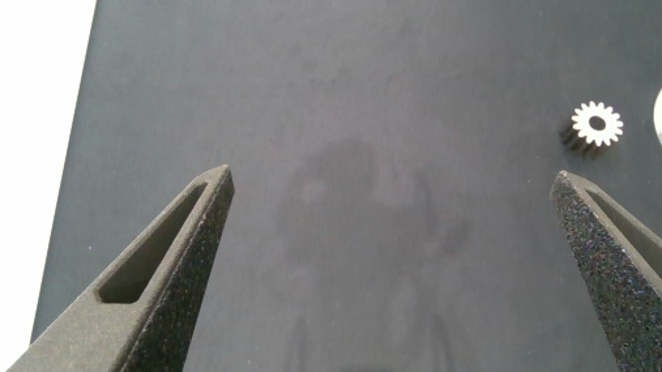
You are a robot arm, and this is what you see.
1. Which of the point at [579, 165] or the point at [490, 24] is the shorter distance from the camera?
That's the point at [579, 165].
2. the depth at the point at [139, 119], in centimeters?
It's 41 centimetres away.
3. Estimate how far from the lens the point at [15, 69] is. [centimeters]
Its depth is about 44 centimetres.
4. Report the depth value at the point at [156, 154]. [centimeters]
Maybe 39 centimetres.
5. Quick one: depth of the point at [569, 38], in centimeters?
That's 41 centimetres.
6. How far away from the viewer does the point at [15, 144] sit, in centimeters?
Roughly 41 centimetres.
